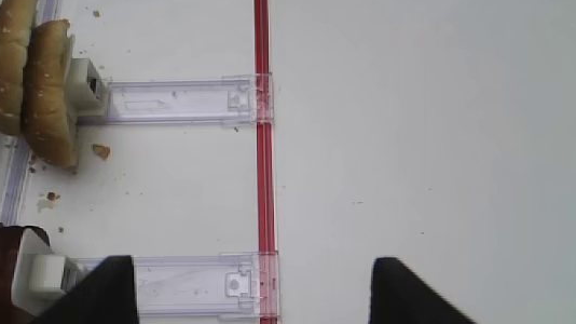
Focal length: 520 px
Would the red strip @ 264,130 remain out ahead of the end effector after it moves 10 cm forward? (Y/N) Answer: Y.
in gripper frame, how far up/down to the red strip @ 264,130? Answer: 4.5 cm down.
